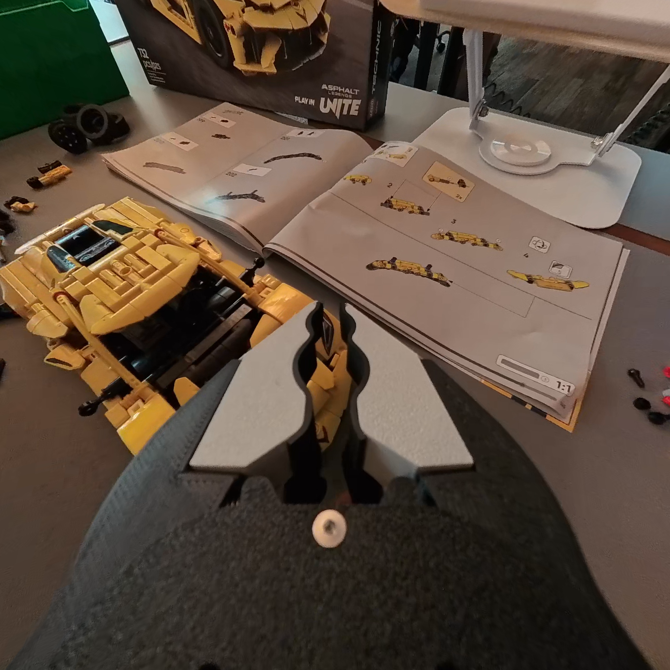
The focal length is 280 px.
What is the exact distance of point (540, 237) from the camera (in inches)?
10.05

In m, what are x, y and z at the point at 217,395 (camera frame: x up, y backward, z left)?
(-0.018, -0.082, 0.034)

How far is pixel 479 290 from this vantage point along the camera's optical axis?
228mm

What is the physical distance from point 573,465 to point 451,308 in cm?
12.2

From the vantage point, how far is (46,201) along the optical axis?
31.3cm

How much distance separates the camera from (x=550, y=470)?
0.163 m

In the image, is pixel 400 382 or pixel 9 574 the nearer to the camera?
pixel 400 382

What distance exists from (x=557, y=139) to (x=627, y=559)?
15.99 inches

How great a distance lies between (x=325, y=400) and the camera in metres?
0.154

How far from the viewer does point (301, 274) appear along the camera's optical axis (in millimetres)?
248

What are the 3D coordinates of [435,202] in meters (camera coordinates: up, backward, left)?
(0.127, -0.270, -0.097)

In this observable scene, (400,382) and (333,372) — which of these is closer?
(400,382)

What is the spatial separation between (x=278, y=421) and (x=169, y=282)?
0.125m

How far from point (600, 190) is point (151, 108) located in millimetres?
592

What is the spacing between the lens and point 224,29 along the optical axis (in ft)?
1.135

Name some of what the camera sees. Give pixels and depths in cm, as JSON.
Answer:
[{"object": "set box", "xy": [272, 54], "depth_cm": 34.2}, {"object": "yellow car", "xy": [127, 290], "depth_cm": 15.8}, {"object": "open instruction booklet", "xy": [435, 235], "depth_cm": 25.5}, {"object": "white stand", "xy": [543, 174], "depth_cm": 30.0}, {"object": "green bin", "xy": [47, 65], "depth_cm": 37.0}]

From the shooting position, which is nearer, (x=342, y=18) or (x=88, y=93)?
(x=342, y=18)

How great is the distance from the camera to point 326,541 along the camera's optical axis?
0.052 m
